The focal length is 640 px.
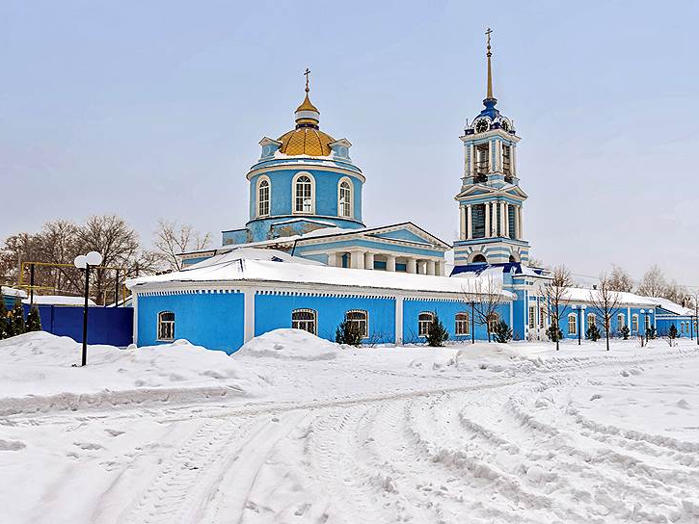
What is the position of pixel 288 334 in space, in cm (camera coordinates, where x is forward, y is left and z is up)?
(2159, 201, -242)

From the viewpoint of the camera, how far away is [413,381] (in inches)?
580

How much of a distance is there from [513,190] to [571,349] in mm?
17456

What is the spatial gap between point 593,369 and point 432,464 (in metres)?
12.9

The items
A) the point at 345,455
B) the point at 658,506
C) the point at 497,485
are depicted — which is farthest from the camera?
the point at 345,455

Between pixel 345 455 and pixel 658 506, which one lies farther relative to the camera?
pixel 345 455

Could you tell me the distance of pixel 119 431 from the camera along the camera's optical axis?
27.4 feet

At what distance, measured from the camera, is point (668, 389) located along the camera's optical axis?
1072 cm

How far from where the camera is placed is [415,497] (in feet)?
18.1

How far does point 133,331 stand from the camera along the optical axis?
2687cm

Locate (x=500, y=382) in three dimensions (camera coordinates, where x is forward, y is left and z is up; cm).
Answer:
(1452, -345, -276)

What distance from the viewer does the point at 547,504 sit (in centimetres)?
505

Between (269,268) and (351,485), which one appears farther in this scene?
(269,268)

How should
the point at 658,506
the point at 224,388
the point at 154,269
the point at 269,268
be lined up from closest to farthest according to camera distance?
1. the point at 658,506
2. the point at 224,388
3. the point at 269,268
4. the point at 154,269

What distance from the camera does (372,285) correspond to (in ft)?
92.0

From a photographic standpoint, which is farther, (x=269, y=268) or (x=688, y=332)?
(x=688, y=332)

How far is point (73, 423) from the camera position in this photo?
348 inches

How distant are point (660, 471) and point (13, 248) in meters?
53.0

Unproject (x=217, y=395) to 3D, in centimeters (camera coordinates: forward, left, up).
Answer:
(1157, 233, -237)

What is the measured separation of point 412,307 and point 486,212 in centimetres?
1526

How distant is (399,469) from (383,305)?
2210 cm

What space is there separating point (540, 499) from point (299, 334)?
1680 centimetres

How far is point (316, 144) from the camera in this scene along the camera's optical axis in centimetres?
3892
